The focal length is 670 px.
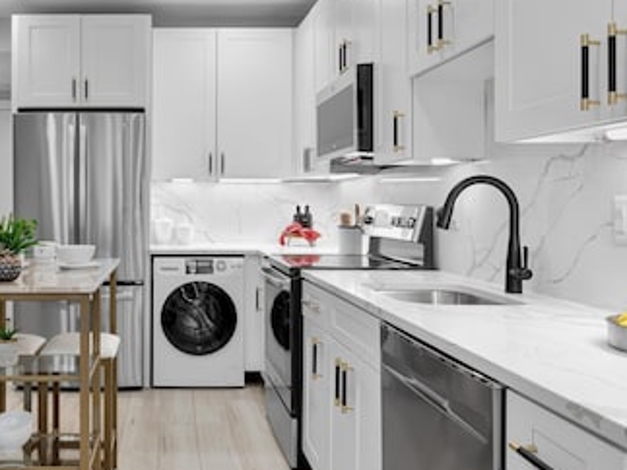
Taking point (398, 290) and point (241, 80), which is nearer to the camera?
point (398, 290)

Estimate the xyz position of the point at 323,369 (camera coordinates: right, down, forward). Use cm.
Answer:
(2, 53, 270)

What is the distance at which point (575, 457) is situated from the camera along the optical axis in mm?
1090

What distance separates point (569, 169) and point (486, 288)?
547 mm

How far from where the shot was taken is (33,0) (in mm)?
4261

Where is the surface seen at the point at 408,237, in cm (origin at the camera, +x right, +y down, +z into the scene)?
(43, 1, 329)

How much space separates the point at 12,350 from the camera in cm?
216

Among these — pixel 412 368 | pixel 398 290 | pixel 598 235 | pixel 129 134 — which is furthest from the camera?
pixel 129 134

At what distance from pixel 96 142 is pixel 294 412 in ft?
7.22

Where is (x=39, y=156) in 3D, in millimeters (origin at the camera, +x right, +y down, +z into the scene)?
(-1776, -510, 4088)

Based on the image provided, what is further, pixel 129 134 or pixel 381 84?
pixel 129 134

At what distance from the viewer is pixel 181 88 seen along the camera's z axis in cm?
450

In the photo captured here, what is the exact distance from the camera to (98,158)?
417cm

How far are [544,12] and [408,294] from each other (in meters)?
1.09

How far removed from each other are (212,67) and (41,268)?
2432mm

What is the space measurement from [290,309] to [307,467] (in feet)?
2.35

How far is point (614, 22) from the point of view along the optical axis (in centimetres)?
142

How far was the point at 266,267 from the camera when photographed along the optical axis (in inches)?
150

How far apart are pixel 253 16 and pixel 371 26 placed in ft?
7.30

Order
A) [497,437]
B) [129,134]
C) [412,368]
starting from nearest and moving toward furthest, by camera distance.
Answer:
1. [497,437]
2. [412,368]
3. [129,134]

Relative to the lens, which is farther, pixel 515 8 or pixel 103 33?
pixel 103 33

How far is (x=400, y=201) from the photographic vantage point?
361 centimetres

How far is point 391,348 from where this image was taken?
1.86 m
